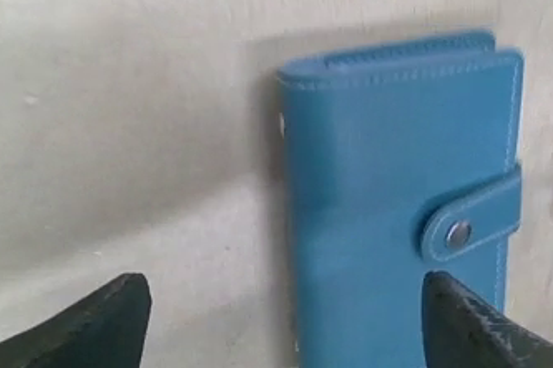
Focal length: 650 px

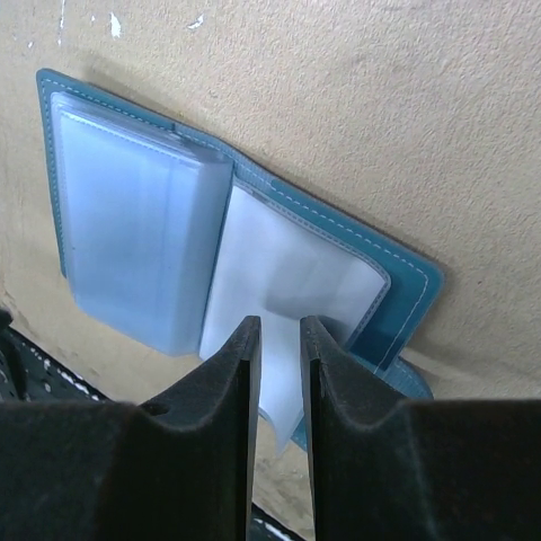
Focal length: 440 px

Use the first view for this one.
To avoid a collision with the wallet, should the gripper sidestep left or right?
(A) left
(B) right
(A)
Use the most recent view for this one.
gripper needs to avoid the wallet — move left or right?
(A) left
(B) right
(B)
